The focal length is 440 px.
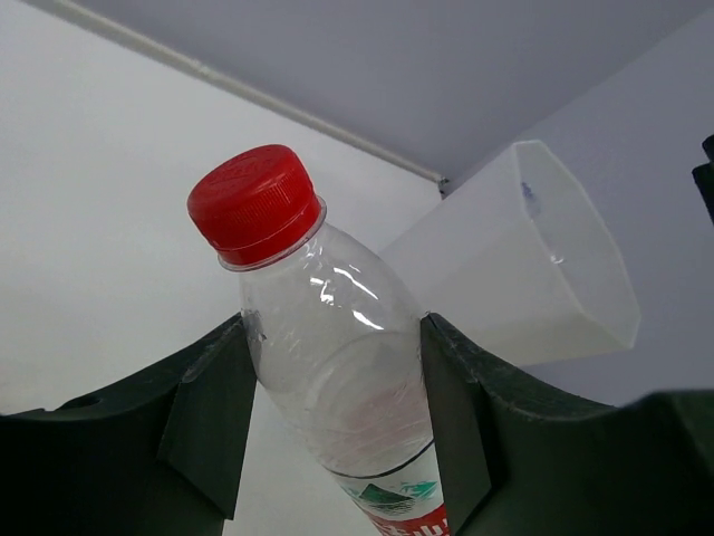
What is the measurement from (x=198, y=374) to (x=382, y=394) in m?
0.064

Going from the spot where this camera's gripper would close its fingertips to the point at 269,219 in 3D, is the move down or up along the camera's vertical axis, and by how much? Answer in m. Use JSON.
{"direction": "up", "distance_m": 0.030}

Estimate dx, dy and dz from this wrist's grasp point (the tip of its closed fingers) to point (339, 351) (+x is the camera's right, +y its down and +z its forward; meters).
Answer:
(0.000, 0.007, -0.018)

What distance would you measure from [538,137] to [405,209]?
28.7cm

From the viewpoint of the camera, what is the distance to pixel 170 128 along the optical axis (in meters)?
0.498

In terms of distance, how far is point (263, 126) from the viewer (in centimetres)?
61.3

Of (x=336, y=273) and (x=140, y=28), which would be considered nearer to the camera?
(x=336, y=273)

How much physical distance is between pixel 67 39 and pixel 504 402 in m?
0.574

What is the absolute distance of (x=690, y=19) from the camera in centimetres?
64.3

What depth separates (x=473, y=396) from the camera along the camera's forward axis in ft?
0.265

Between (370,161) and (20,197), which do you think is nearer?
(20,197)

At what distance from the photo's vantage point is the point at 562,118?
2.560ft

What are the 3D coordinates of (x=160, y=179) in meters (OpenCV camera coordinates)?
(-0.213, -0.101, 0.463)

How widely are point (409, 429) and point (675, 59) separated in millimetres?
791

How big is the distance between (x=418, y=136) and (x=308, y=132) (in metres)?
0.220

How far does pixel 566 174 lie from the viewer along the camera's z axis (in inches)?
18.68

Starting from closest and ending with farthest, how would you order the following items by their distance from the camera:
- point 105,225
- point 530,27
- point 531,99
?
point 105,225, point 530,27, point 531,99

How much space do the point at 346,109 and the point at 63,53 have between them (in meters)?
0.388

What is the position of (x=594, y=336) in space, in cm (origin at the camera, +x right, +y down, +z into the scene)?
(19.7, 5.2, 36.5)

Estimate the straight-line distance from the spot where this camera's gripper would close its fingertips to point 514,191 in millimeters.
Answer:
264

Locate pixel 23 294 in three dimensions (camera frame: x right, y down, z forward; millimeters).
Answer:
(-262, 15, 336)

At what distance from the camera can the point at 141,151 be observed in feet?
1.512

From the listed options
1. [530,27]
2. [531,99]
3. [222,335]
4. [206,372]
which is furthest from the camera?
[531,99]

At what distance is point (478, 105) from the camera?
0.743m

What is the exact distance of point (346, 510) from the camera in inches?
17.78

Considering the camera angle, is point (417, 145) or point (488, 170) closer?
point (488, 170)

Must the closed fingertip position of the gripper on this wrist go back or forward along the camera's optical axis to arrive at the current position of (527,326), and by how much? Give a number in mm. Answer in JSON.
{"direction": "forward", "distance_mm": 221}
